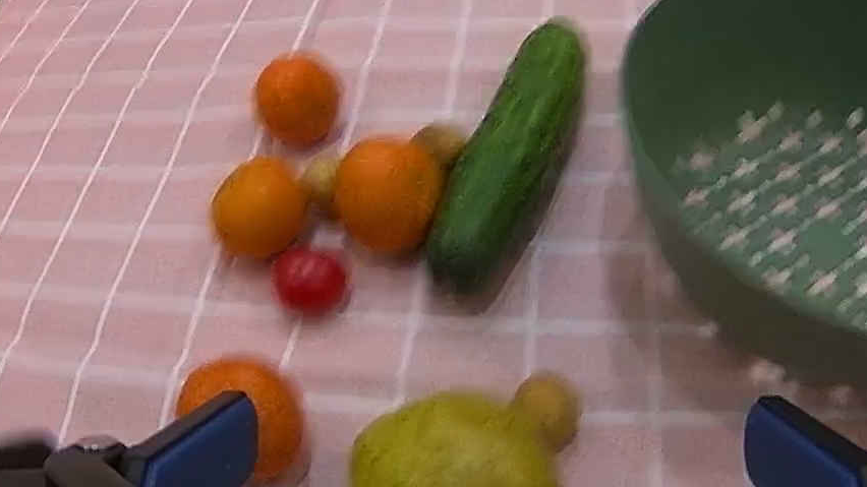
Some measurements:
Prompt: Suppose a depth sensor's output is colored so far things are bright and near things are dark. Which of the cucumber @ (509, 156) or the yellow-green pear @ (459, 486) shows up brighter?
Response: the cucumber

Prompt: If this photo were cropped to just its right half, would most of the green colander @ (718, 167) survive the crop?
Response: yes

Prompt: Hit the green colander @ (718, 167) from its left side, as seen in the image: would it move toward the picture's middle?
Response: no

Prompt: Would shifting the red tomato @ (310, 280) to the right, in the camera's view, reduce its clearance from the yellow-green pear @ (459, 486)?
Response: yes

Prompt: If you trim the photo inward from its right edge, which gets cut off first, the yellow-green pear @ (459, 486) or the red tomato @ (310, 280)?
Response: the yellow-green pear

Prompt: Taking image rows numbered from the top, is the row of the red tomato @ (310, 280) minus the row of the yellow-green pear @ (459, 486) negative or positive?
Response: negative

